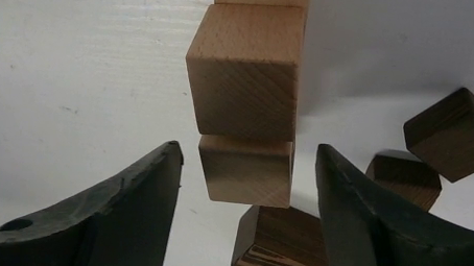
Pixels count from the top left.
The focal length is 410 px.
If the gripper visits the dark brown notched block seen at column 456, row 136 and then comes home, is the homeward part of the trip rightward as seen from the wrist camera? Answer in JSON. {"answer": "no"}
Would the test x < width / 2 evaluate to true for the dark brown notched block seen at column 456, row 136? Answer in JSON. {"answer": "no"}
